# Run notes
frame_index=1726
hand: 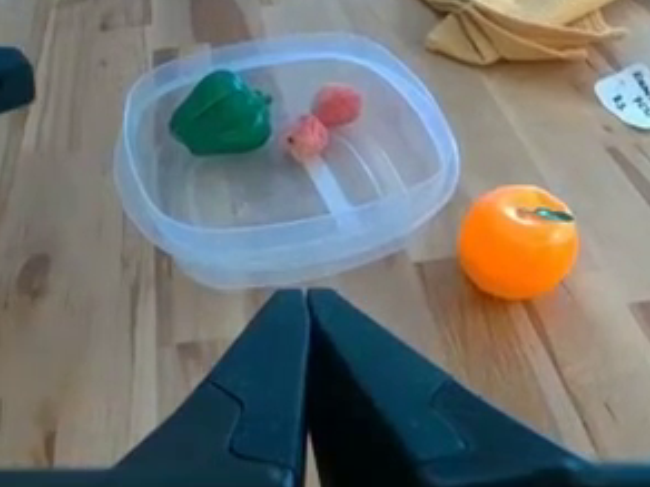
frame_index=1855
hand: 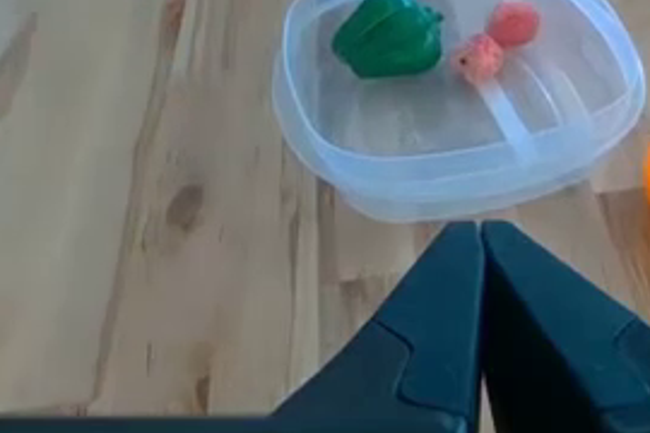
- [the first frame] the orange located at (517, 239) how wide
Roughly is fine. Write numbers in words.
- Five centimetres.
